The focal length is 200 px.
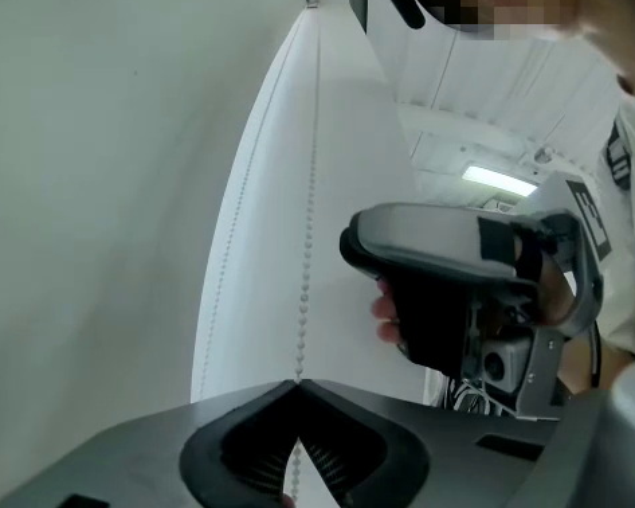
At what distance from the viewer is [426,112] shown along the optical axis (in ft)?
4.34

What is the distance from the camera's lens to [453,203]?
2.24m

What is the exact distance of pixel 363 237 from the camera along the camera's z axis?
0.10m

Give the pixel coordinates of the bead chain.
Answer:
(306, 266)

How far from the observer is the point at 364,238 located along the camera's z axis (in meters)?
0.10

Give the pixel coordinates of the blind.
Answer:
(355, 140)

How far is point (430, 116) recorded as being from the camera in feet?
4.38

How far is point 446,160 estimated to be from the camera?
5.699 feet

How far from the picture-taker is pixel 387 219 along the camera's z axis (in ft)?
0.30

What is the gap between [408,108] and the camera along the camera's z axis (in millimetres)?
1328
